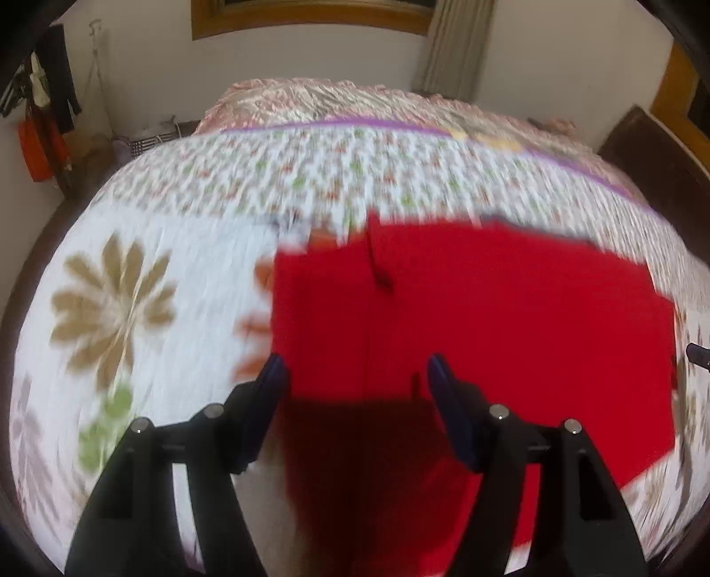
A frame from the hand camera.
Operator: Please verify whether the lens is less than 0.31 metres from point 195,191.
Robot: Yep
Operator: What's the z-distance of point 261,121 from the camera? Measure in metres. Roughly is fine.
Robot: 0.71
